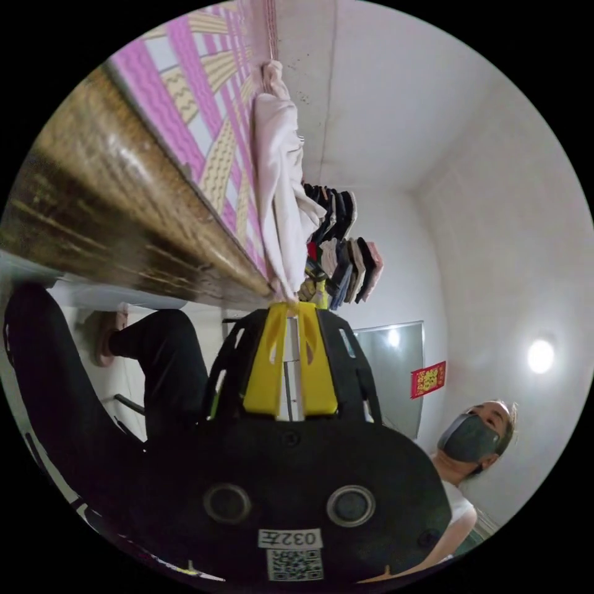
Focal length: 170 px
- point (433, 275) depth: 2.1 m
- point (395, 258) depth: 2.1 m
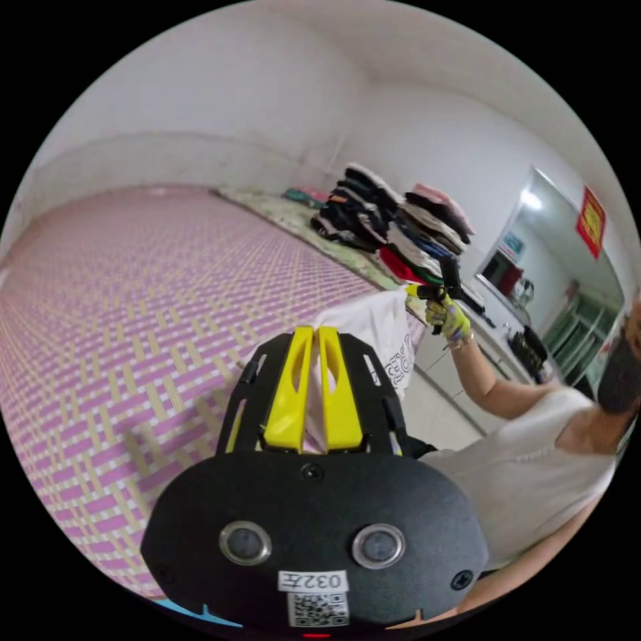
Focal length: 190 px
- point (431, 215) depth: 0.6 m
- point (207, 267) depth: 0.4 m
